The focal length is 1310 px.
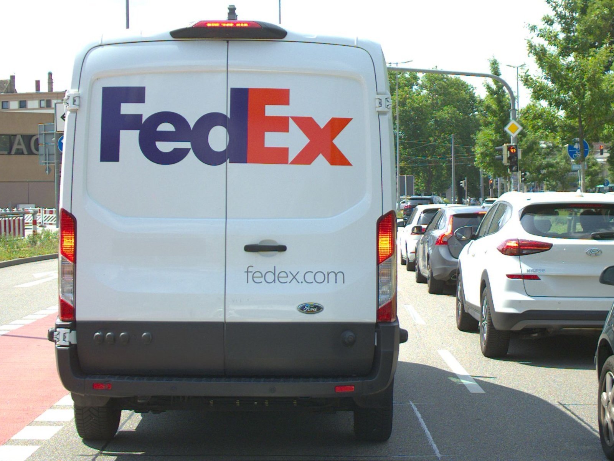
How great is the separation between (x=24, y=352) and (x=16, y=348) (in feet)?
1.11

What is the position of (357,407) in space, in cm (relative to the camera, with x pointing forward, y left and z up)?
(828, -32, -110)

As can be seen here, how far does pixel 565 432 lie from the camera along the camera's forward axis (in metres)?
8.83

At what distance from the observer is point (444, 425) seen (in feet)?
29.9

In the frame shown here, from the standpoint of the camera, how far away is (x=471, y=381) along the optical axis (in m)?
11.3

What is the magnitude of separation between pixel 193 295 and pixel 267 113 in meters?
1.09

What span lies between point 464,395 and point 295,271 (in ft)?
12.1

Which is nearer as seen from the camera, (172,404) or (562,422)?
(172,404)

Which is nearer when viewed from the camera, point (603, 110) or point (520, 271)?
point (520, 271)

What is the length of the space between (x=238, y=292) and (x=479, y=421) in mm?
2749

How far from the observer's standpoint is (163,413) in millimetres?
8294

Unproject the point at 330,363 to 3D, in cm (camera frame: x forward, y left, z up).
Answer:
(721, -13, -72)

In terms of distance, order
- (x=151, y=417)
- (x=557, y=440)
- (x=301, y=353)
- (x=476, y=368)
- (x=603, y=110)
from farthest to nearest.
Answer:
(x=603, y=110), (x=476, y=368), (x=557, y=440), (x=151, y=417), (x=301, y=353)

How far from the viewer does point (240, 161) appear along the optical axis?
7313 mm

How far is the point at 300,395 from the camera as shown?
7.20 meters

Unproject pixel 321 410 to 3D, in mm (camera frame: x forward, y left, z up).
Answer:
(8298, -91, -1124)

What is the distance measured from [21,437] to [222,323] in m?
2.13

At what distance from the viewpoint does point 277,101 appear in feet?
24.1

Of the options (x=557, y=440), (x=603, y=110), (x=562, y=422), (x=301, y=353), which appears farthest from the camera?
(x=603, y=110)

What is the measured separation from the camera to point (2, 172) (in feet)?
261

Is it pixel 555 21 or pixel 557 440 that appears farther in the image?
pixel 555 21

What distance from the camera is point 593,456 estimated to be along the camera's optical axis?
8029mm

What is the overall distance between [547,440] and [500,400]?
5.62ft
